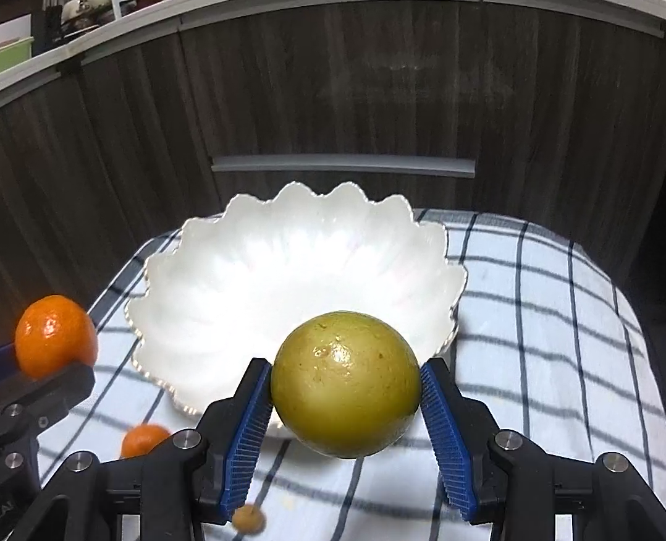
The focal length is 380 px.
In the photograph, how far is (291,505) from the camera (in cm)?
22.3

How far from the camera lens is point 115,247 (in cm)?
101.9

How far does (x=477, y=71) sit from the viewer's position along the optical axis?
1.838 ft

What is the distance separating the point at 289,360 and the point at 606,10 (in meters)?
0.72

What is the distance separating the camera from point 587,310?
30.4cm

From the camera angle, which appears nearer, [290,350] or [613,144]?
[290,350]

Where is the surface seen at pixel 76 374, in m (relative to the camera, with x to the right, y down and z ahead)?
(-0.107, 0.043, 0.128)

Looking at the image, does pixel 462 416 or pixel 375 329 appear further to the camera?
pixel 375 329

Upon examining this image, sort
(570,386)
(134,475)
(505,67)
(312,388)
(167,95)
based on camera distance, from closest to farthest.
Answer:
(134,475) → (312,388) → (570,386) → (505,67) → (167,95)

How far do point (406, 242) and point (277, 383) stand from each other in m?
0.28

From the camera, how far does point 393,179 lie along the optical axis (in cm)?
74.5

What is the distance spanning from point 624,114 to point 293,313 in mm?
677

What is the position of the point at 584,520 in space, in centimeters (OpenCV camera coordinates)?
(5.1, 5.2, 5.2)

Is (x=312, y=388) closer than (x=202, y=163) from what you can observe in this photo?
Yes

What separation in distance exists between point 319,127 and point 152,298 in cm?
52.0

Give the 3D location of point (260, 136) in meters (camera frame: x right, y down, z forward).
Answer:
(-0.155, -0.282, 0.762)

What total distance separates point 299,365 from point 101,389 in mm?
307

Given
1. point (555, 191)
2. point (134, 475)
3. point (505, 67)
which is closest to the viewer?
point (134, 475)

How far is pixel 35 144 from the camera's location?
0.68m

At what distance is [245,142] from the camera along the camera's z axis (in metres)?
0.78

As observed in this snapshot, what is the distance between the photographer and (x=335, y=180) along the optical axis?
2.558ft

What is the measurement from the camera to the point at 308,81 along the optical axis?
25.90 inches

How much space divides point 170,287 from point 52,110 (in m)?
0.78
